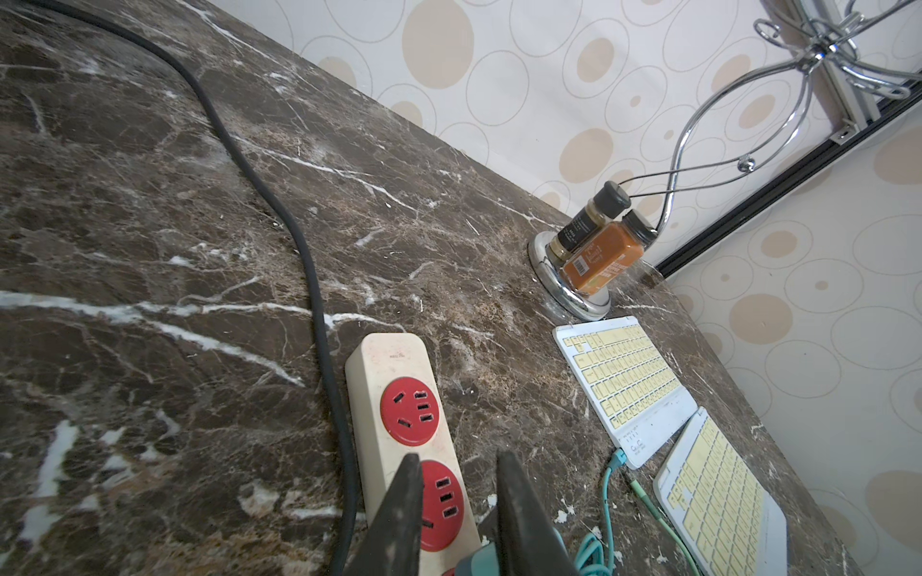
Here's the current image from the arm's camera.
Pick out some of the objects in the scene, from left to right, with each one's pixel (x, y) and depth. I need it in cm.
1. white power strip: [397, 411]; 17.9 cm
2. orange spice bottle: [618, 245]; 37.5 cm
3. white keyboard: [640, 402]; 38.4 cm
4. white keyboard: [731, 525]; 34.2 cm

